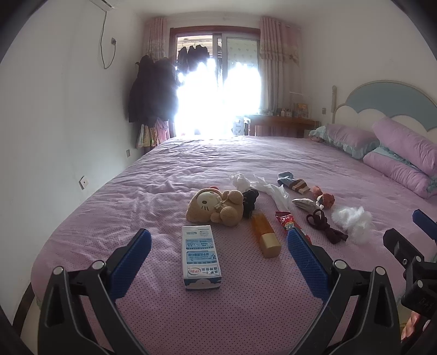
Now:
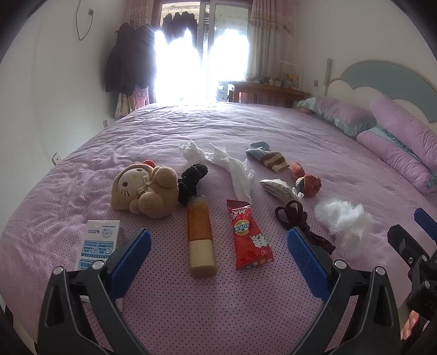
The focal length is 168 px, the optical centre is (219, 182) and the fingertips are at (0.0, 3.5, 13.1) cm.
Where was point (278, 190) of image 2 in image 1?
[306, 205]
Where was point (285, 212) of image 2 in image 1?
[313, 217]
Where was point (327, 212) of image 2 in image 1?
[340, 216]
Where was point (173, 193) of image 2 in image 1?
[241, 208]
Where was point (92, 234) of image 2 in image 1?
[191, 234]
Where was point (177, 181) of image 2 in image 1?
[242, 200]
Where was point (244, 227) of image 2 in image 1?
[292, 225]
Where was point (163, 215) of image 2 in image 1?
[234, 224]
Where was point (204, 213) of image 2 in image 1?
[265, 219]
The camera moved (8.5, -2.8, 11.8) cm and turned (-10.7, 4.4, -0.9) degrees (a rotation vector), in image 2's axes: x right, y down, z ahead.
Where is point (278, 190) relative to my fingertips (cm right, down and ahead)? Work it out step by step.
Same point in image 1: (306, 205)
Lens distortion: too large to triangulate
Estimated depth ~ 27.7 cm
Right of the camera ~ 10.1 cm
Down from the camera ~ 1.4 cm
Offset = (right, down, depth) - fingertips = (10.1, 1.4, 27.7) - (0.0, 3.5, 13.1) = (10.1, -2.1, 14.6) cm
Between the fingers? no
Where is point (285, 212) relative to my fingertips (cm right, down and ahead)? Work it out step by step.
Same point in image 1: (313, 217)
Lens distortion: too large to triangulate
Estimated depth ~ 23.9 cm
Right of the camera ~ 10.0 cm
Down from the camera ~ 4.5 cm
Offset = (right, down, depth) - fingertips = (10.0, 4.5, 23.9) - (0.0, 3.5, 13.1) = (10.0, 1.0, 10.8) cm
Between the fingers? no
